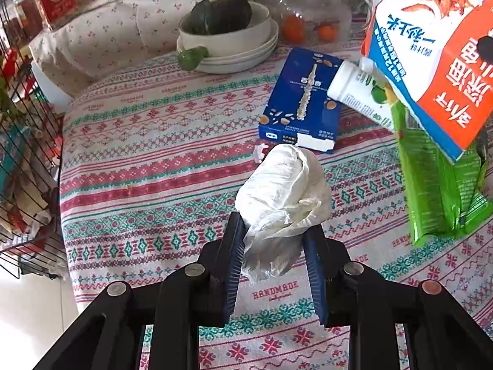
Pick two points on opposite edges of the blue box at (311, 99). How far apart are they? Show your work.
Actual size: about 8.9 cm
Edge pixels: (272, 91), (340, 105)
Apparent size = sqrt((340 - 272)^2 + (105 - 91)^2) = 69 px
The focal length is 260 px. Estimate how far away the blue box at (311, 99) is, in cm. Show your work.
Depth = focal length * actual size / apparent size = 260 * 8.9 / 69 = 33.5 cm
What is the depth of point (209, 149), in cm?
30.9
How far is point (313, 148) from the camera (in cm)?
30.6
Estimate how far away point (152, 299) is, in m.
0.061
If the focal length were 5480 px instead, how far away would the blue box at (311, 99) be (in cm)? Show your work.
Depth = focal length * actual size / apparent size = 5480 * 8.9 / 69 = 706.8 cm
